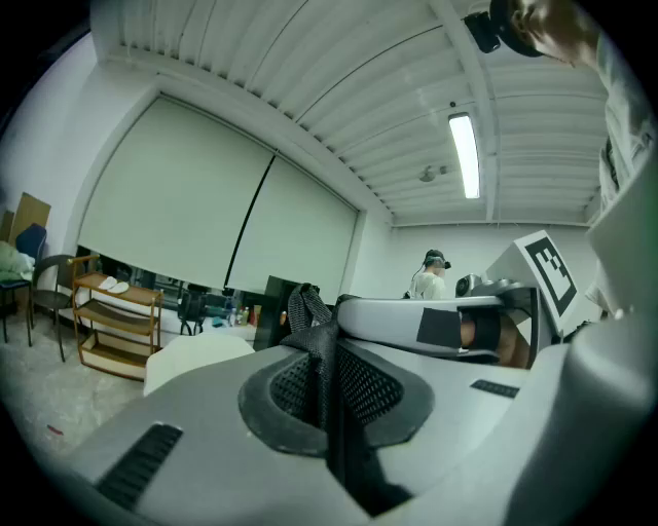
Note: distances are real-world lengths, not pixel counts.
Measured point to point, point column 267, row 189 and point column 377, row 127 are 4.7 feet apart.
The distance from the camera to point column 325, row 291 is 7.7 feet.
The camera sees point column 267, row 189 at a depth of 5.4 feet.
The distance of point column 325, row 291 from point column 236, row 326 is about 4.3 feet.
